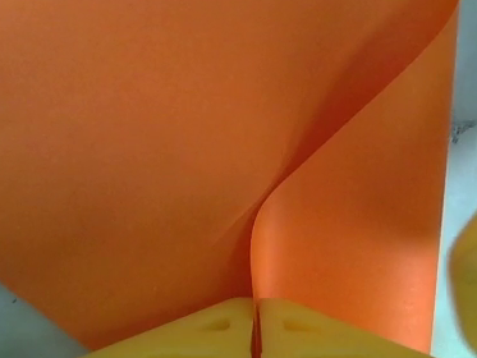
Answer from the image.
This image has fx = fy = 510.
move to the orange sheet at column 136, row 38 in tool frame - Left by 0.02 m / up by 0.05 m / forward by 0.01 m.
